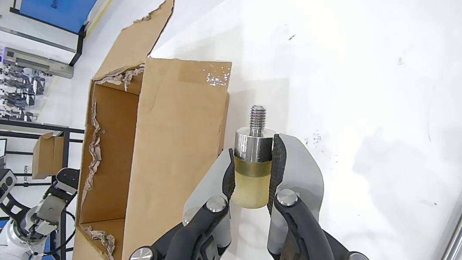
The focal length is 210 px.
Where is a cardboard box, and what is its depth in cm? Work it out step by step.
Pixel: (47, 151)
Edge pixels: (32, 155), (62, 156)
Apparent size = √((62 - 32)² + (156 - 155)²) = 30 px
Actual size ≈ 15.8 cm
Depth = focal length × actual size / apparent size = 210 × 15.8 / 30 = 110.6 cm
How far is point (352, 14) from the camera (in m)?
0.273
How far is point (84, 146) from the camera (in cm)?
40.6
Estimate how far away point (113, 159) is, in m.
0.441
